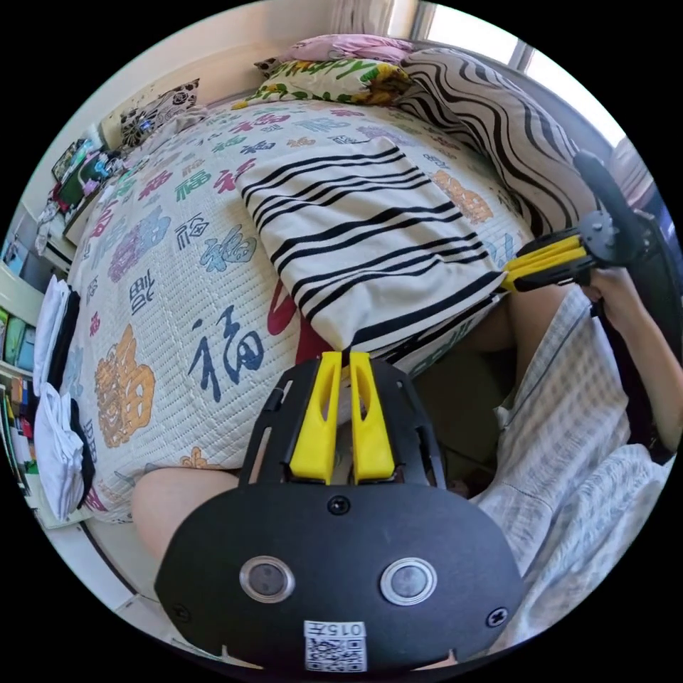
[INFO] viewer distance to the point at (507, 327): 38 centimeters
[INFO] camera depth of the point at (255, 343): 25 centimeters
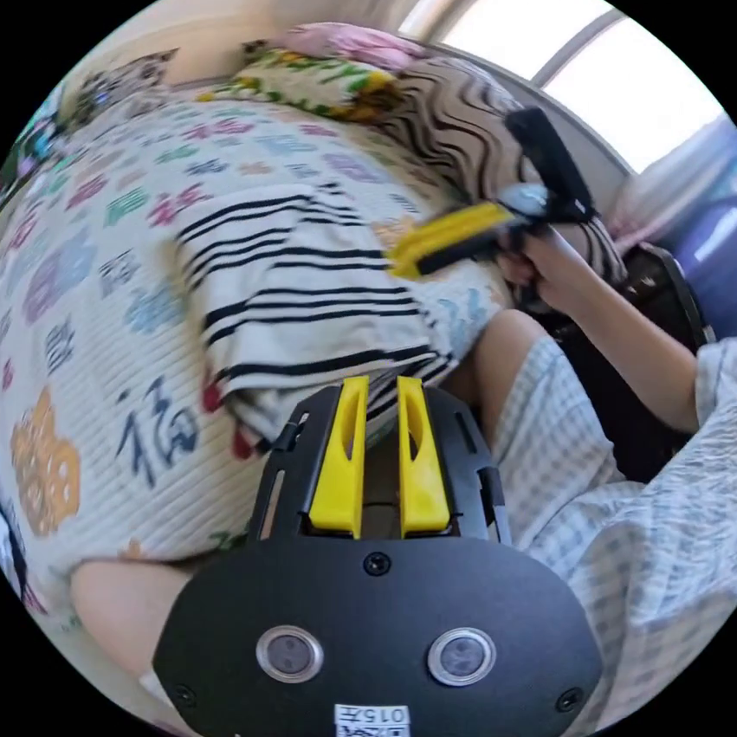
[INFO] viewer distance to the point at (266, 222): 34 centimeters
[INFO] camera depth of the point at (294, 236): 36 centimeters
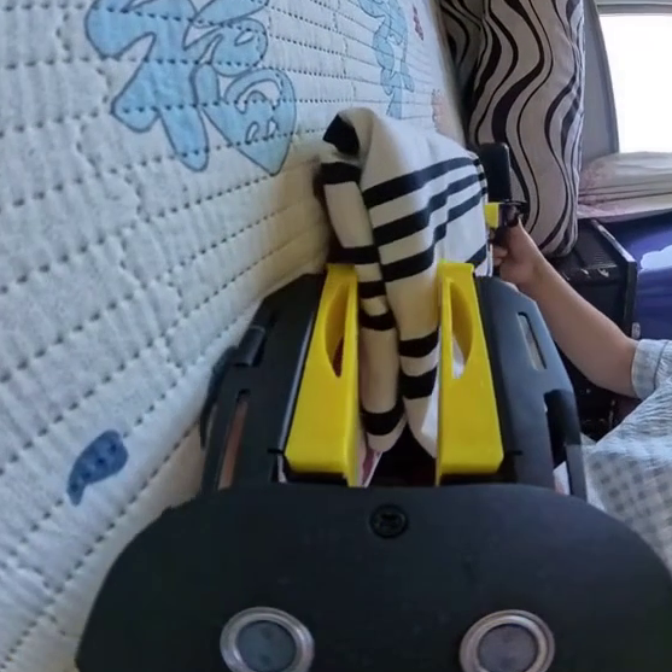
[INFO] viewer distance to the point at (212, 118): 10 centimeters
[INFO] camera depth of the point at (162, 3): 7 centimeters
